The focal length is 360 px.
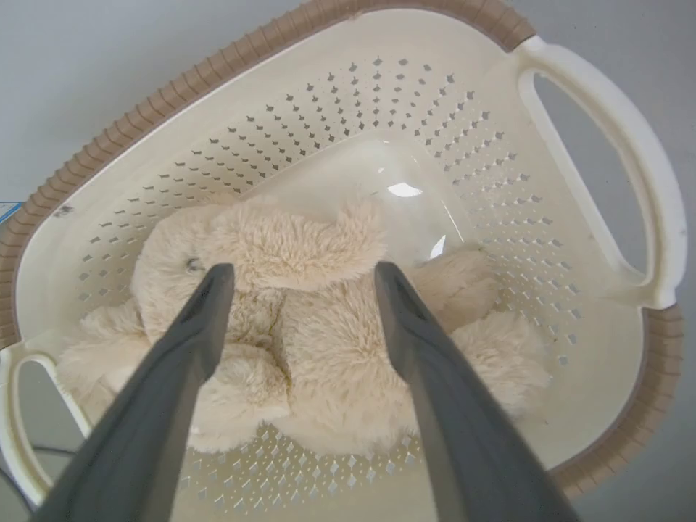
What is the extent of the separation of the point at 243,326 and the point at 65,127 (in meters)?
0.20

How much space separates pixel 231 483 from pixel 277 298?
14.4cm

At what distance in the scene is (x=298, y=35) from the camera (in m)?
0.14

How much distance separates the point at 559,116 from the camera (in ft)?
0.93

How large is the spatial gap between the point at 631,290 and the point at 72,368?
0.905ft

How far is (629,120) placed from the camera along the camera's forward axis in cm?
12.2

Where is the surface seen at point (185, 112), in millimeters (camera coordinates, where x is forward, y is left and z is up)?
(158, 77, 70)

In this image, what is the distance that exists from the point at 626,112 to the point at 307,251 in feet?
0.44

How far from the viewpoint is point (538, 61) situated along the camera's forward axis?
138 millimetres

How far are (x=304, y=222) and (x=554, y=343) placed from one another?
152mm

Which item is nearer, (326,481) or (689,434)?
(326,481)

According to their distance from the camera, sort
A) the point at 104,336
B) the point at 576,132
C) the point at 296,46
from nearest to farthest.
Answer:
the point at 296,46, the point at 104,336, the point at 576,132

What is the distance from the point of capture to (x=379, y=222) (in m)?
0.18

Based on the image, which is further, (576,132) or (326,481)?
(576,132)

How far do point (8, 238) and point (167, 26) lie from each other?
15.2 centimetres

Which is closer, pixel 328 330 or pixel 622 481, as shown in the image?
pixel 328 330

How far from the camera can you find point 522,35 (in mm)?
136

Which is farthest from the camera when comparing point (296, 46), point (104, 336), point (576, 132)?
point (576, 132)

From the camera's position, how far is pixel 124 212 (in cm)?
19.9

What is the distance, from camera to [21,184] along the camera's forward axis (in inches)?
10.28

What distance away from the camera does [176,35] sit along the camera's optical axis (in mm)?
208

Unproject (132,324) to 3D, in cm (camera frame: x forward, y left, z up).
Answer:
(19.0, 12.3, -3.7)

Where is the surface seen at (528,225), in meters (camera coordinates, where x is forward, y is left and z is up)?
(0.205, -0.099, 0.019)
